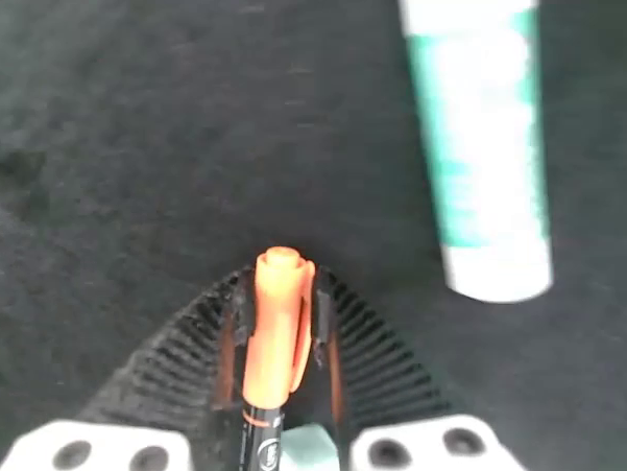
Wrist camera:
**Question:** Out of the orange marker pen located at [266, 354] and point [417, 409], which is closer in?
**Answer:** point [417, 409]

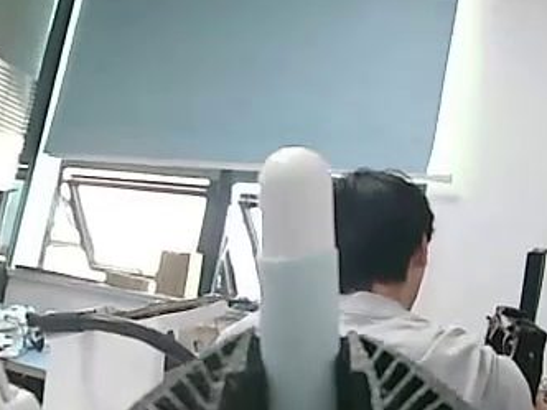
**Question:** Out of point [440, 53] and the blue roller blind located at [259, 17], which is closer in?
**Answer:** point [440, 53]

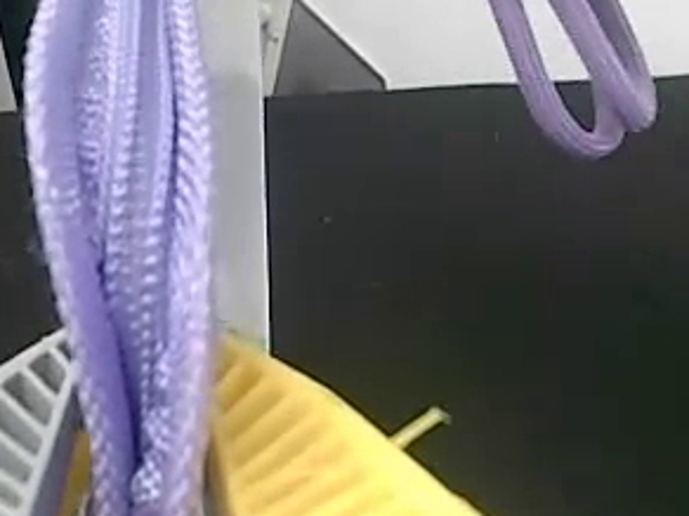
**Question:** Out of point [100, 36] and point [680, 36], which is closer in?
**Answer:** point [100, 36]

